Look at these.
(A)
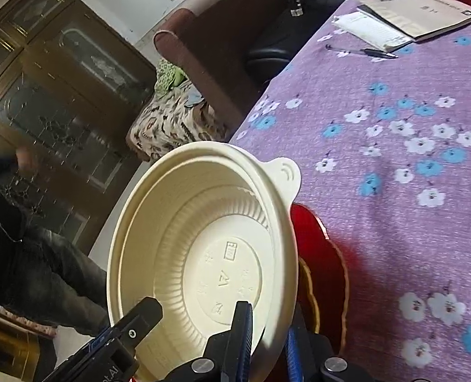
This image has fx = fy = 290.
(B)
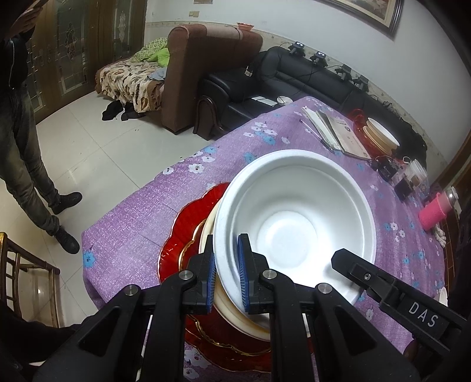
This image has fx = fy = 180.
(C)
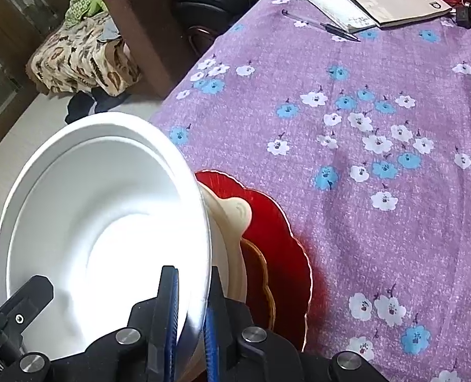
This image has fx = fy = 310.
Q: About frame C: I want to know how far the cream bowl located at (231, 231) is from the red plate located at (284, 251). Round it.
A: About 2 in.
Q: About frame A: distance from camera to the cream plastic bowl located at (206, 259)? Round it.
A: About 7 in.
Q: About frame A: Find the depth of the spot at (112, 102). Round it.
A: About 113 in.
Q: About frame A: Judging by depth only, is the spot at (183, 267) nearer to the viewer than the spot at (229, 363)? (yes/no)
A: No.
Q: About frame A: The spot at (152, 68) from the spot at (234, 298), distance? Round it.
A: About 138 in.
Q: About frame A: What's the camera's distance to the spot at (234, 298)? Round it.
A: About 6 in.
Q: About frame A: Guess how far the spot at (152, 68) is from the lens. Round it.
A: About 123 in.
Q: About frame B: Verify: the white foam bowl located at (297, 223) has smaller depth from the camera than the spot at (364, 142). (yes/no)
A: Yes.
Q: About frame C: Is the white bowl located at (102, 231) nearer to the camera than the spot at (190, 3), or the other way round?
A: The white bowl located at (102, 231).
